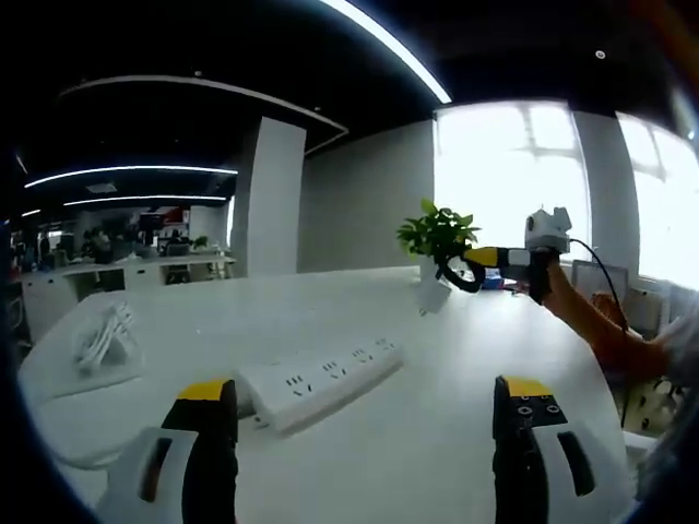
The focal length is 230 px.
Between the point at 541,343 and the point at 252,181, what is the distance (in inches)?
117.63

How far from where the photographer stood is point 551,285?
0.258 m

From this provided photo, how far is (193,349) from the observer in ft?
0.874

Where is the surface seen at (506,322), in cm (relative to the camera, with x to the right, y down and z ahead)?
(34.3, 11.3, 45.7)

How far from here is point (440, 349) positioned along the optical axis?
33.3cm

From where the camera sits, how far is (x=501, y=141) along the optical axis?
175.2 centimetres

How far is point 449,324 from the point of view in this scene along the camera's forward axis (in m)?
0.453

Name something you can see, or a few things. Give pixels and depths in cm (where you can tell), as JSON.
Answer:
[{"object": "white power strip", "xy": [322, 377], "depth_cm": 20.9}, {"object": "potted green plant", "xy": [437, 235]}, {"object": "white desk", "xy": [437, 360], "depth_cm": 30.0}]

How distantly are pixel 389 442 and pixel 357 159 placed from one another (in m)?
3.368

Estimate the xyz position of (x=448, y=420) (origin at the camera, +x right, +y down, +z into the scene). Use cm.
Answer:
(8.2, 13.7, 17.3)

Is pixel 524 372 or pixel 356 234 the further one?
pixel 356 234

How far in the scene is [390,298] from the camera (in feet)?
2.218

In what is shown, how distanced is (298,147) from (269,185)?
0.726 meters

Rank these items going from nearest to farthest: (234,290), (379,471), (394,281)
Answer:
(379,471) < (234,290) < (394,281)

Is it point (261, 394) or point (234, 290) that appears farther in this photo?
point (234, 290)

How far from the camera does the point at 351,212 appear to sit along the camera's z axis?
10.378 feet

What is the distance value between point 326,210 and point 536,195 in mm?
2918

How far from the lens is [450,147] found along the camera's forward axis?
2149mm
